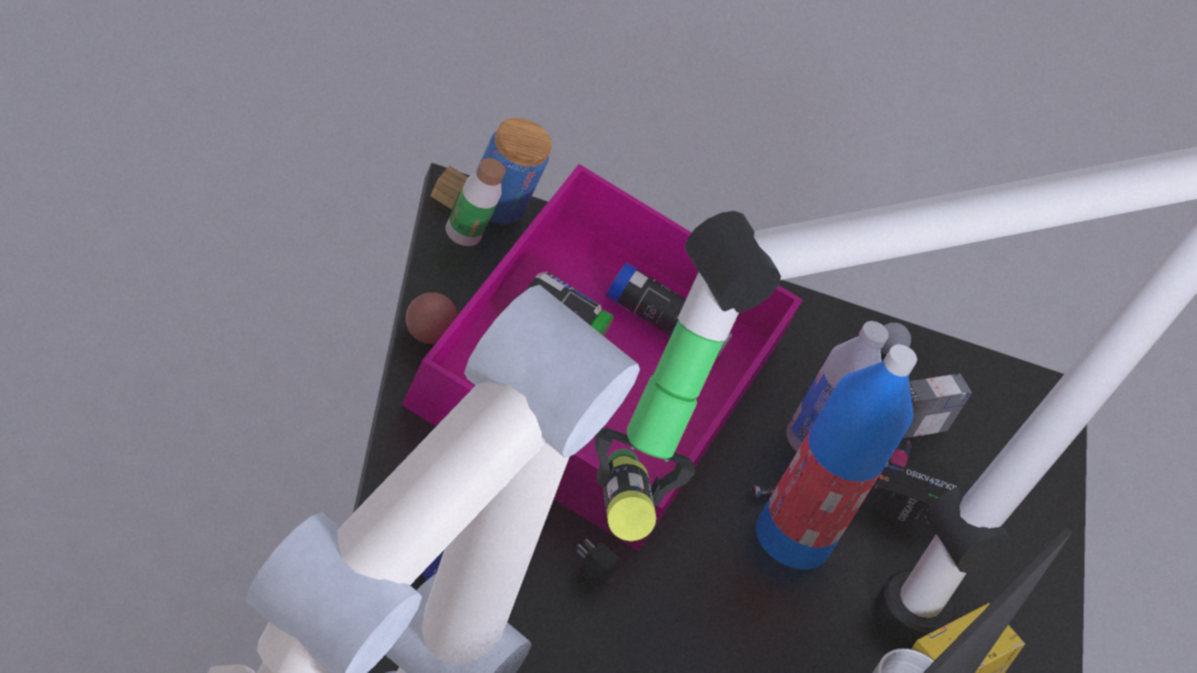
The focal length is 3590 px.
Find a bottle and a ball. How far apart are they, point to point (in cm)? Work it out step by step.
Bottle: at (629, 497), depth ≈ 332.9 cm
Ball: at (430, 317), depth ≈ 390.6 cm
Difference in the image plane ≈ 27.2 cm
Depth difference = 390.6 - 332.9 = 57.7 cm
Total distance = √(difference in the image plane² + depth difference²) = √(27.2² + 57.7²) = 63.8 cm
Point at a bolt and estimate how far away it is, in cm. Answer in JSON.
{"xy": [759, 492], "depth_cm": 394.9}
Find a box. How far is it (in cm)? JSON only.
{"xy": [936, 403], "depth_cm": 406.9}
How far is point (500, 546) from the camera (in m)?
3.21
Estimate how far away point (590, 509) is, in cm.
384.4
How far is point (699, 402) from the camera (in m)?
4.03
